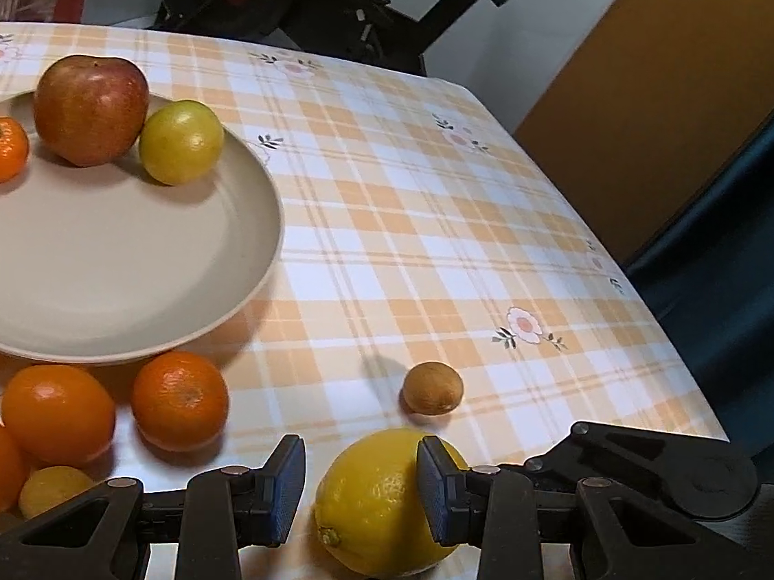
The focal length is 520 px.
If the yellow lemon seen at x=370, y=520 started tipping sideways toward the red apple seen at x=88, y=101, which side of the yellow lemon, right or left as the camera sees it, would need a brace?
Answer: left
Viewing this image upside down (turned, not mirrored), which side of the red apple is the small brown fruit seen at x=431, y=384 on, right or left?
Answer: left
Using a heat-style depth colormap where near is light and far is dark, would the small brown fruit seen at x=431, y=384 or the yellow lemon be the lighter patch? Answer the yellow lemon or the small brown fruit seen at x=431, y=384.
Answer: the yellow lemon
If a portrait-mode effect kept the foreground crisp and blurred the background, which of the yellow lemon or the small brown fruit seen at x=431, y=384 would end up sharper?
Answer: the yellow lemon
